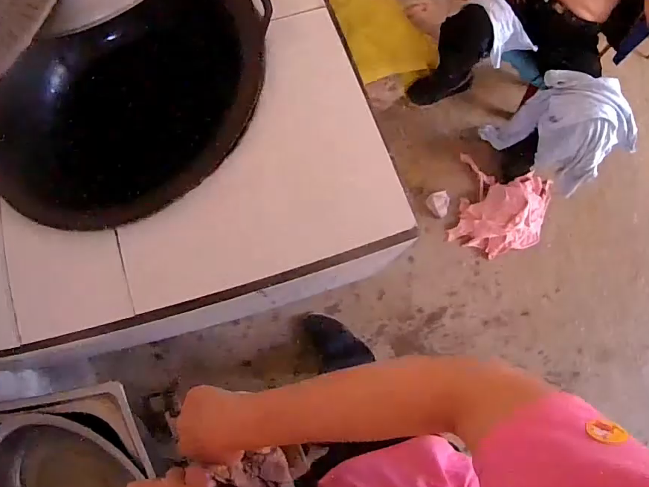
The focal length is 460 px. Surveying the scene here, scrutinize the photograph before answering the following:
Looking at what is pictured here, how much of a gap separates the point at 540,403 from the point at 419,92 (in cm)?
116.2

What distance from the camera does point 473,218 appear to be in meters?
1.32

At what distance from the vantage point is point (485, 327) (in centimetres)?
123.9

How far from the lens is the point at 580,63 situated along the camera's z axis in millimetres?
1107

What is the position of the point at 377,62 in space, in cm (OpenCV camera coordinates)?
(16.2, -55.3, 132.0)

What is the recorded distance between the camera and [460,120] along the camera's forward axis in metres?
1.39

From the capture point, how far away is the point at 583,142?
1029mm

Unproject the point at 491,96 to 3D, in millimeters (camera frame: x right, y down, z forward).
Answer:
(541, -464, 1353)

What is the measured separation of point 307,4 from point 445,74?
22.81 inches

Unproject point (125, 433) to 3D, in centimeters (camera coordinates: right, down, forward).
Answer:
(-30.0, 30.2, 60.8)

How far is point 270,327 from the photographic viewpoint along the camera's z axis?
1.23m

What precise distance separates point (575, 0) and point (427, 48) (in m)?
0.56

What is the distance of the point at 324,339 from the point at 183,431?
82.0 cm

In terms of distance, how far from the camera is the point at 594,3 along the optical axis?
946 millimetres

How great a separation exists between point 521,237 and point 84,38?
1.27m

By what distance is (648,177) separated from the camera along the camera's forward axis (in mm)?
1350

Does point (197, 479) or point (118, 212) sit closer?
point (197, 479)

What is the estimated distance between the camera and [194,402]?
427mm

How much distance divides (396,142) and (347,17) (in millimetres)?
458
